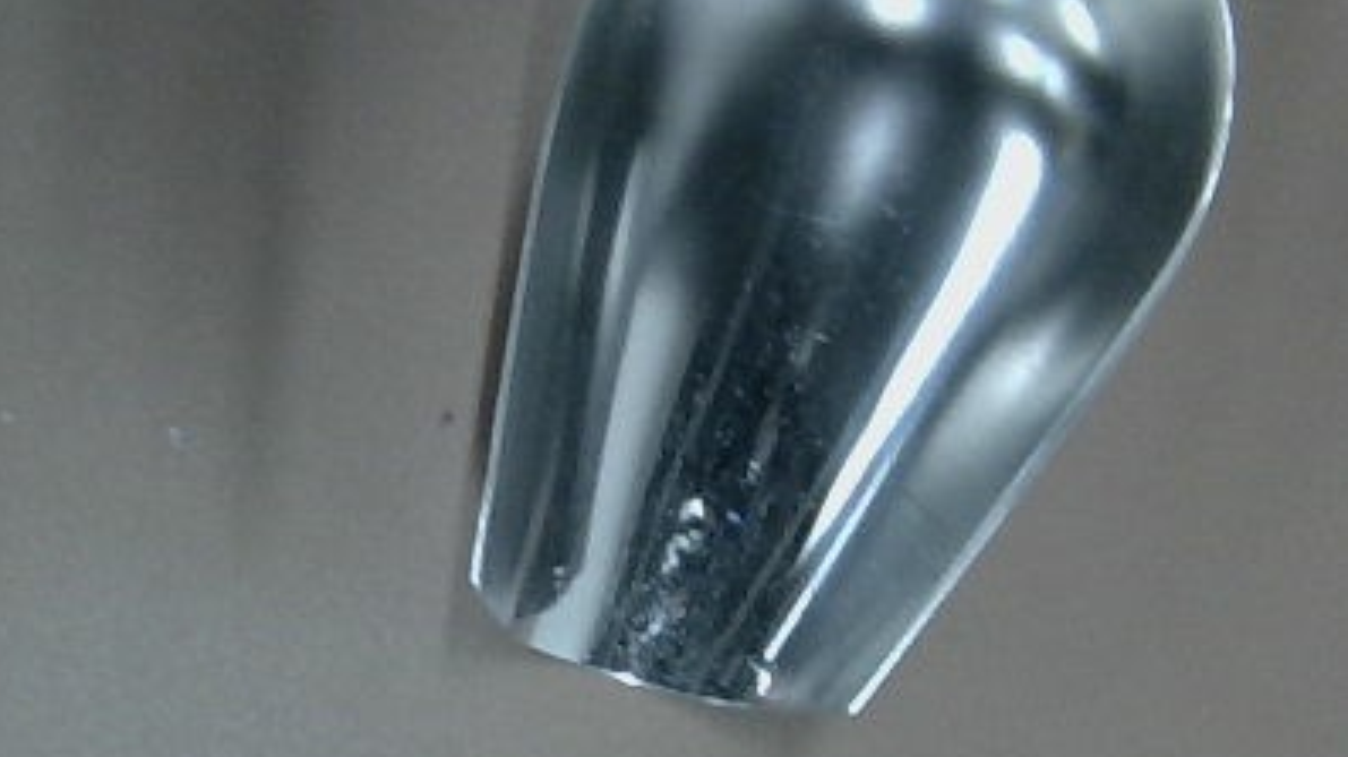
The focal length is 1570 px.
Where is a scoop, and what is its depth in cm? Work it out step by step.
Position in the image: (894, 113)
Edges: (557, 101), (1152, 299)
Size in the image = √((1152 - 557)² + (299 - 101)²) = 627 px
Physical size ≈ 9.5 cm
Distance = focal length · physical size / size in the image = 1570 · 9.5 / 627 = 23.8 cm
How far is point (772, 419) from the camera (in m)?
0.25
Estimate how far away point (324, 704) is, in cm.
27.4
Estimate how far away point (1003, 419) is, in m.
0.25
